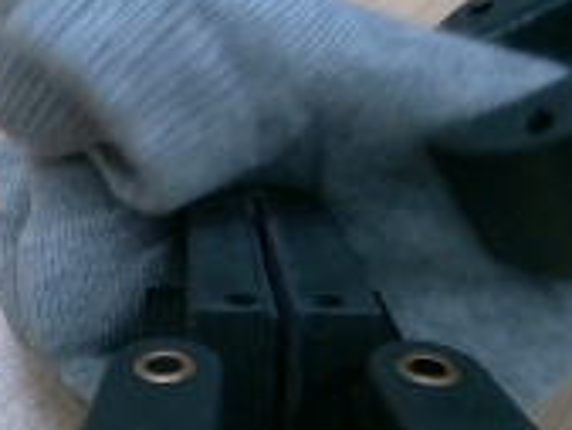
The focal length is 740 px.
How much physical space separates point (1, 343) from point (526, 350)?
0.247 ft

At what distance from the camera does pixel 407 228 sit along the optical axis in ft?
0.29

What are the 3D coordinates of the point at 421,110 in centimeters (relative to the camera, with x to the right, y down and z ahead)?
(1.5, -1.2, 8.9)

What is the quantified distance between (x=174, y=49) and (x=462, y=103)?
3.4 cm

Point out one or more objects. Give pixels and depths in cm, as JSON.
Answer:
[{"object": "grey sock", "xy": [177, 126], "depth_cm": 8.2}]

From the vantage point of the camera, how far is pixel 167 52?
0.08 m

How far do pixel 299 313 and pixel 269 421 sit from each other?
1.2 centimetres

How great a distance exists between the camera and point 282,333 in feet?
0.25

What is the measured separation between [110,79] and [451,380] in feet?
0.14

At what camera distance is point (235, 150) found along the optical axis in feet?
0.28

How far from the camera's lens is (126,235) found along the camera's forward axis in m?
0.09

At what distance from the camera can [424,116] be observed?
0.292 ft

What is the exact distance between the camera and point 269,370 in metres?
0.07

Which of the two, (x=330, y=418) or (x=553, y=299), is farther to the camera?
(x=553, y=299)

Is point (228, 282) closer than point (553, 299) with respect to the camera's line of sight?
Yes

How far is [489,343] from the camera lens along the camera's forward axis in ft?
0.30

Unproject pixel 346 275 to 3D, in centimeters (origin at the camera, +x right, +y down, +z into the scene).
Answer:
(0.6, 0.6, 7.9)
